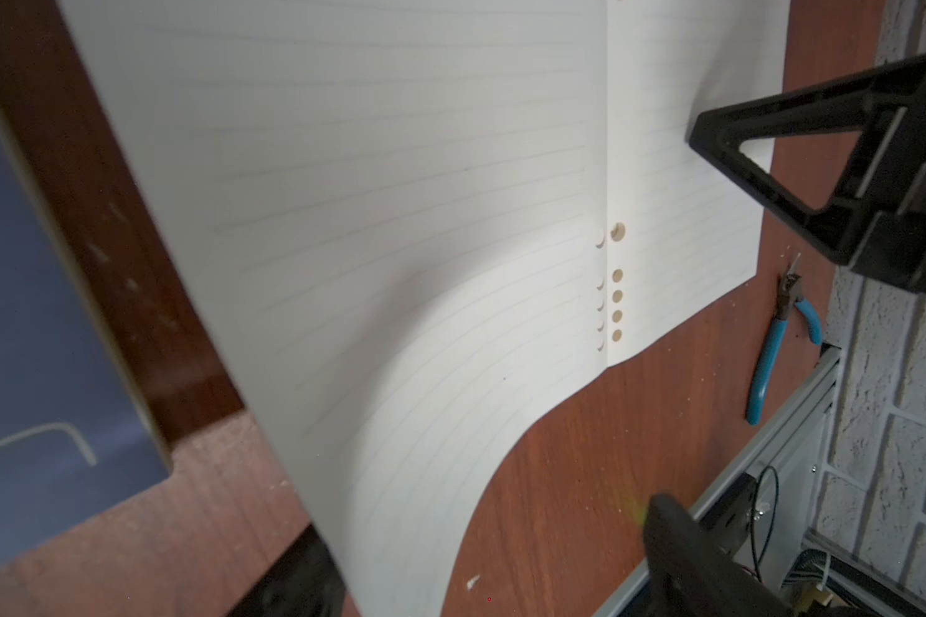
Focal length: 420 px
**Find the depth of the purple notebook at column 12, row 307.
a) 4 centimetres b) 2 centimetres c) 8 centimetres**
c

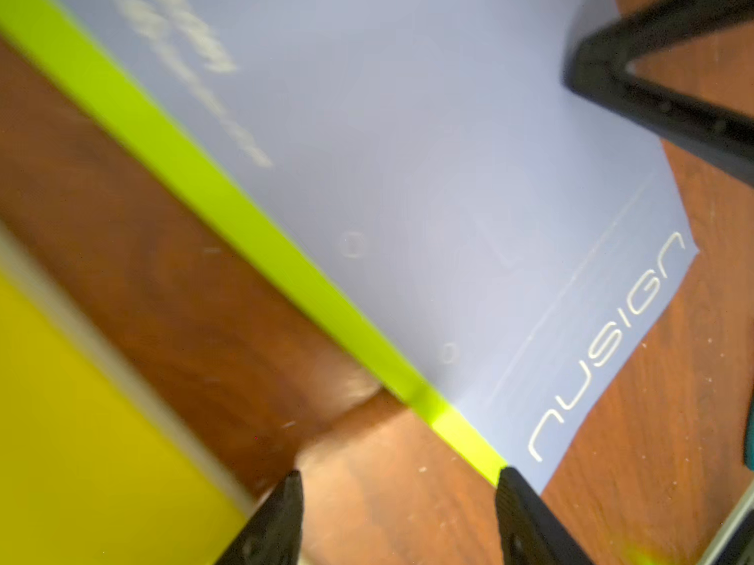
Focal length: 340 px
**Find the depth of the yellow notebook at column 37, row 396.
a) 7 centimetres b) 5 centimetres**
a

